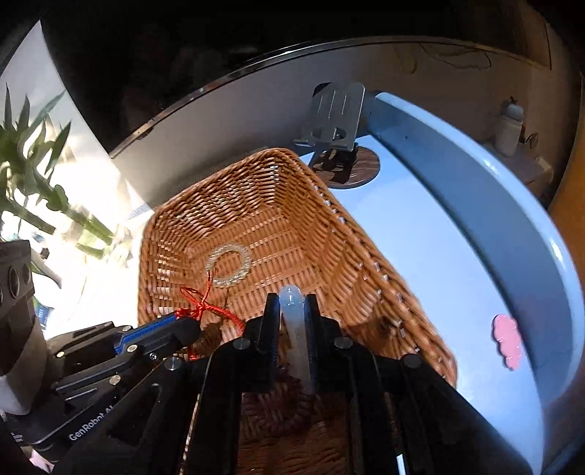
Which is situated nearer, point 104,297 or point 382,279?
point 382,279

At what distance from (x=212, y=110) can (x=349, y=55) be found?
236mm

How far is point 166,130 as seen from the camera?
0.303m

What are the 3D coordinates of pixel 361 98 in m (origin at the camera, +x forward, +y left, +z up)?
(0.203, -0.077, 0.161)

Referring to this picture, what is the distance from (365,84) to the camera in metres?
0.292

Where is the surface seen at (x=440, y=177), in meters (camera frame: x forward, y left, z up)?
(0.195, -0.158, 0.070)

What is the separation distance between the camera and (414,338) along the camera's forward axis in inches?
3.92

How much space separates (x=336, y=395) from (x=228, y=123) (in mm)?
381

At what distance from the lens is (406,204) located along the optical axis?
0.222 m

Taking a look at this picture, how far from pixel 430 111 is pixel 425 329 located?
0.434 m

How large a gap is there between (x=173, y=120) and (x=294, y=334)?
366 millimetres

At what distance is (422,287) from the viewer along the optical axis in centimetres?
16.7

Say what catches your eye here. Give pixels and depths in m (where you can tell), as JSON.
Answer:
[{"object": "wicker basket", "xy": [278, 219], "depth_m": 0.251}, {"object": "pale bangle", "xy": [295, 329]}]

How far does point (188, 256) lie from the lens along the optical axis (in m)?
0.254

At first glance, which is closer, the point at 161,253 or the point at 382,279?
the point at 382,279

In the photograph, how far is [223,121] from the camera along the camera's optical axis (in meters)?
0.314

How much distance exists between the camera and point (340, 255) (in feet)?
0.530

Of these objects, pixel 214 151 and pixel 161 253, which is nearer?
pixel 161 253
